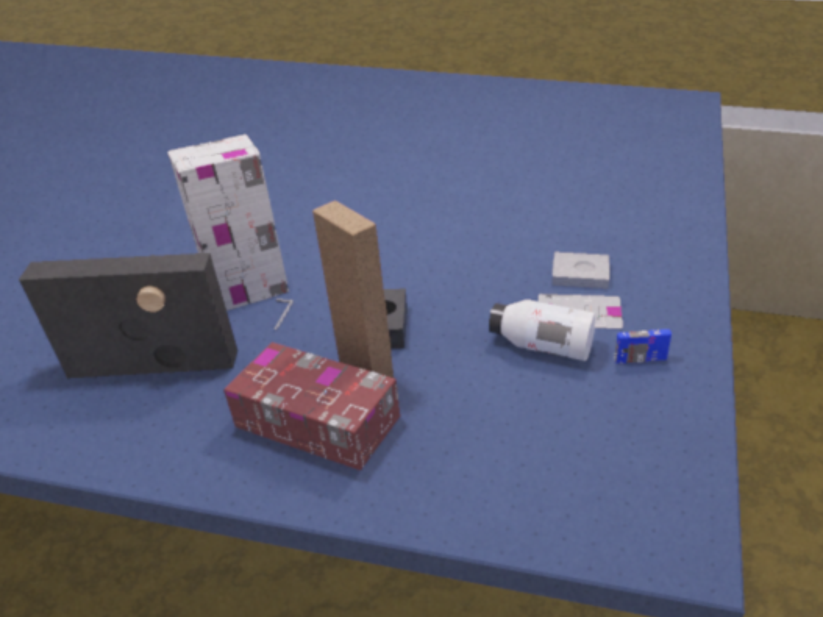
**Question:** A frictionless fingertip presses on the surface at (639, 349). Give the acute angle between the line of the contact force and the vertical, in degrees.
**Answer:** 90°

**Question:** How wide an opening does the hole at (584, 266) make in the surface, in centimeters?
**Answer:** 2.3 cm

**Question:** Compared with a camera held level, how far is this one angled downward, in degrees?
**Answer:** 37°

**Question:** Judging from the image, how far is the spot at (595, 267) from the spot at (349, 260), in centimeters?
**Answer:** 31.6 cm

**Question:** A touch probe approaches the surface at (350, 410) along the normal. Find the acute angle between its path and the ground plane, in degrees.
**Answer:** 90°

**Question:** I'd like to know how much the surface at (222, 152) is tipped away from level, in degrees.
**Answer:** 1°

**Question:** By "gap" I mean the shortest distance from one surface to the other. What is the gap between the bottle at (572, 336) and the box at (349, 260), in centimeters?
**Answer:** 10.2 cm

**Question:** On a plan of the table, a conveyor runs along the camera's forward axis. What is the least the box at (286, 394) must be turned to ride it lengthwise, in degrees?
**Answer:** 59°

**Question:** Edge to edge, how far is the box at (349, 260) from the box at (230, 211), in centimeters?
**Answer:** 13.5 cm

